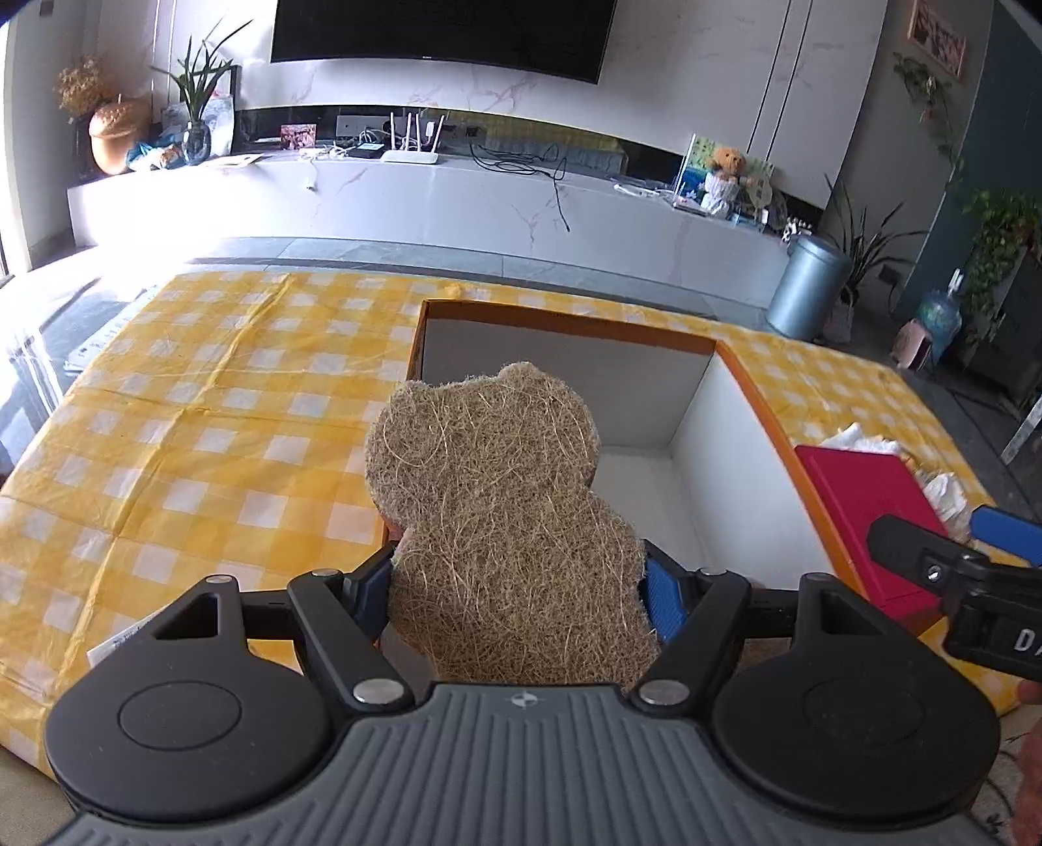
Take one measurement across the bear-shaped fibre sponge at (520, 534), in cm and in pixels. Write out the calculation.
True size ≈ 5.9 cm
Edge pixels: (395, 557), (620, 516)
Apparent size = √((620 − 395)² + (557 − 516)²) = 229 px
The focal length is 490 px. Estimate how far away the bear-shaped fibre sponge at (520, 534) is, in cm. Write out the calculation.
Distance from the camera = focal length × true size ÷ apparent size = 490 × 5.9 ÷ 229 = 12.6 cm
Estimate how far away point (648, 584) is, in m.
0.12
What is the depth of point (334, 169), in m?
1.36
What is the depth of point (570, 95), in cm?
143.6
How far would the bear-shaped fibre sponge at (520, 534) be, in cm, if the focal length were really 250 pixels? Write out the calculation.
Distance from the camera = focal length × true size ÷ apparent size = 250 × 5.9 ÷ 229 = 6.4 cm
